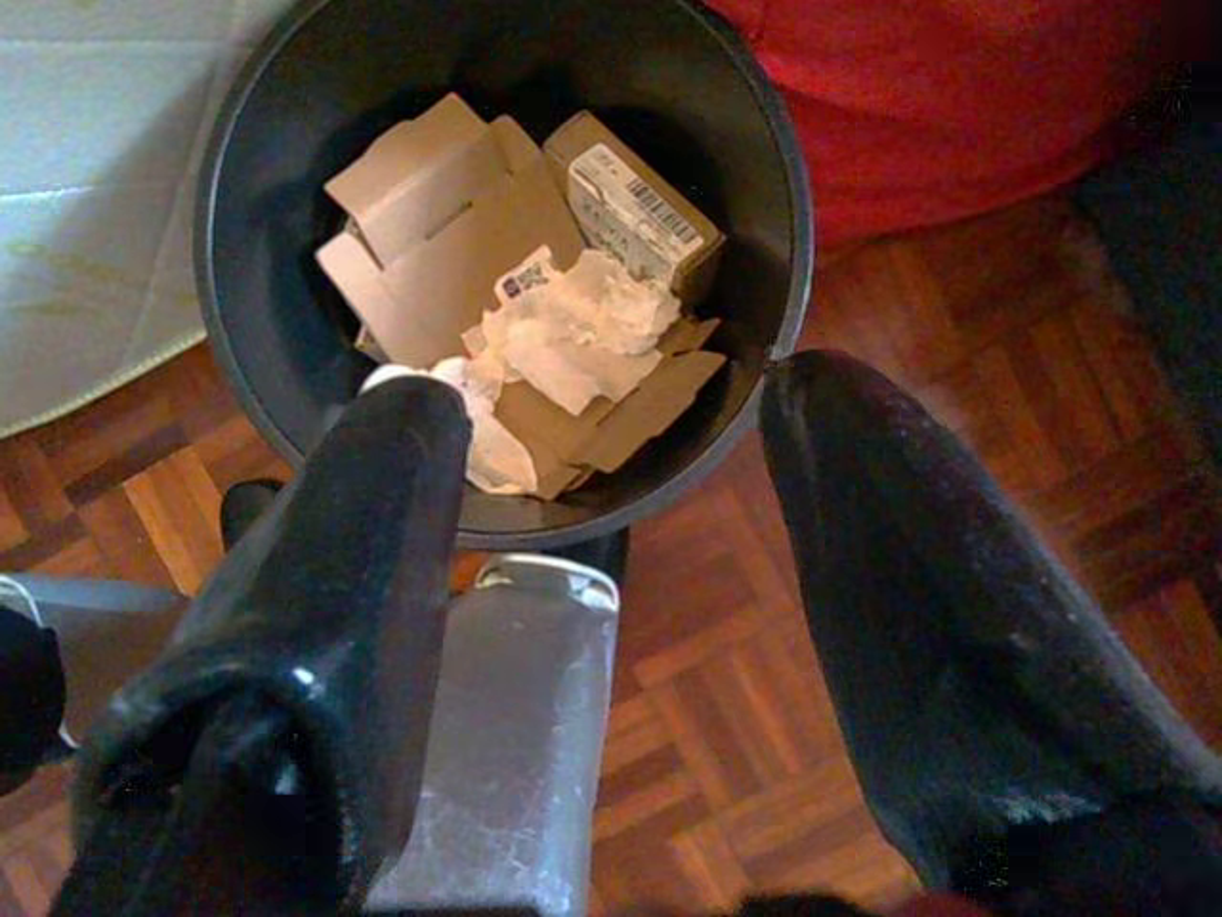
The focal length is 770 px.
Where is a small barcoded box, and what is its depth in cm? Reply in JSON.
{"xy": [631, 199], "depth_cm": 47.2}
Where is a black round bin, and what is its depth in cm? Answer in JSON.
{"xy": [231, 268], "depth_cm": 39.1}
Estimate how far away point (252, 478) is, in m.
0.655
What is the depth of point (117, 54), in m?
0.339
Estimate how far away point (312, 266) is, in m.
0.456
